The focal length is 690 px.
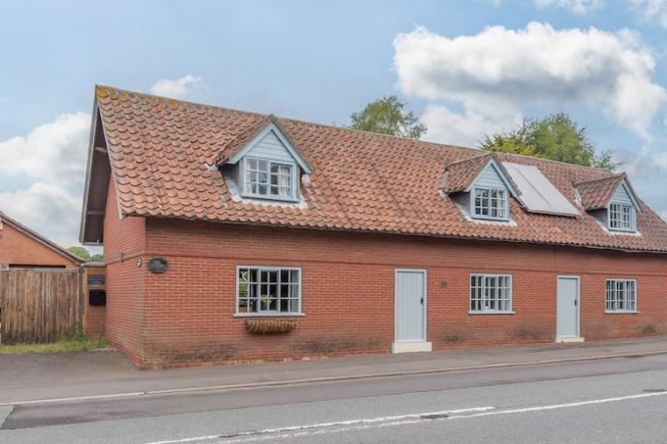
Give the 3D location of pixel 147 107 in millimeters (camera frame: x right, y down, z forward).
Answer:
(-4860, -2994, 17912)

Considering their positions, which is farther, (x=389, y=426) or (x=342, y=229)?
(x=342, y=229)

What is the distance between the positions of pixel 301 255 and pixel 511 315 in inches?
292

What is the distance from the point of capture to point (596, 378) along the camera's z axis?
521 inches

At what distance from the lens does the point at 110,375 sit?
1385cm

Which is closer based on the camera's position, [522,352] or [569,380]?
[569,380]

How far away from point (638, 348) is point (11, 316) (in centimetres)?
1726

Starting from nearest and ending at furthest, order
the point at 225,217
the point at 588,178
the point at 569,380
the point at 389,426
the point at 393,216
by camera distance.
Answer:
the point at 389,426, the point at 569,380, the point at 225,217, the point at 393,216, the point at 588,178

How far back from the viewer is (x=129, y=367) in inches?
594

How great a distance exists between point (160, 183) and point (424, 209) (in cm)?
762

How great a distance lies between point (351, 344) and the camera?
17456 millimetres

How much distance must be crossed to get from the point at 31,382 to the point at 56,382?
0.48 meters

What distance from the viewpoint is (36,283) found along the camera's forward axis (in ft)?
60.3

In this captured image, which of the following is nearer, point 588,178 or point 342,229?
point 342,229

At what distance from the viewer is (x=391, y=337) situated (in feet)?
59.6

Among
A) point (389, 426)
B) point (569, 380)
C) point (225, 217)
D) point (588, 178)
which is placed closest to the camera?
point (389, 426)

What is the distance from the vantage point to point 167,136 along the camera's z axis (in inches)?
676

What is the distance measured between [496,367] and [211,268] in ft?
22.2

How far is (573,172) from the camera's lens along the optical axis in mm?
26830

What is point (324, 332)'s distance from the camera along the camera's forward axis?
1700cm

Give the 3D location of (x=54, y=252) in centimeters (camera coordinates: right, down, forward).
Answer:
(-1289, 140, 3141)

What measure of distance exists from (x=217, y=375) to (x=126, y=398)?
2718mm

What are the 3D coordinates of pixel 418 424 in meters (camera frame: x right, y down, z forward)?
(1.07, 2.54, 8.63)
